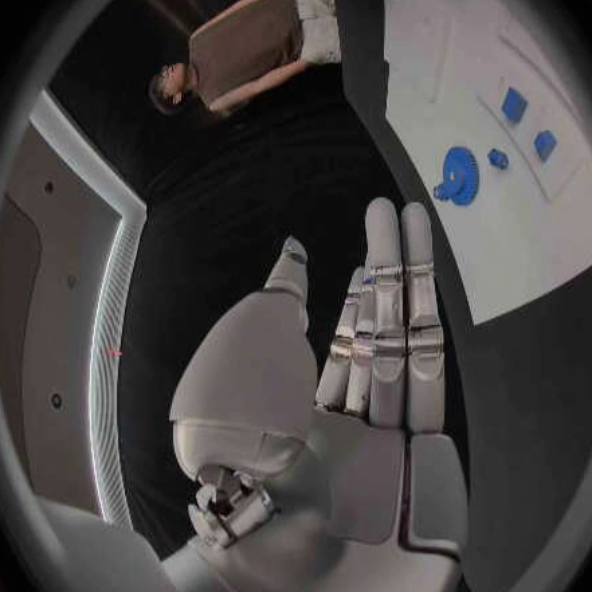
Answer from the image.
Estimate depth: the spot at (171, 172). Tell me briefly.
1298 mm or so.
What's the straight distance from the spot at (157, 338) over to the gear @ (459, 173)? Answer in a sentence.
That's roughly 1339 mm.
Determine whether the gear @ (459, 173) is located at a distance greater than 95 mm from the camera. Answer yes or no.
yes
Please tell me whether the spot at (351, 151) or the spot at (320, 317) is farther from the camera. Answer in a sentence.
It's the spot at (351, 151).
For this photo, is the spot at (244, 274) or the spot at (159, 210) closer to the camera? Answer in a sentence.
The spot at (244, 274) is closer.
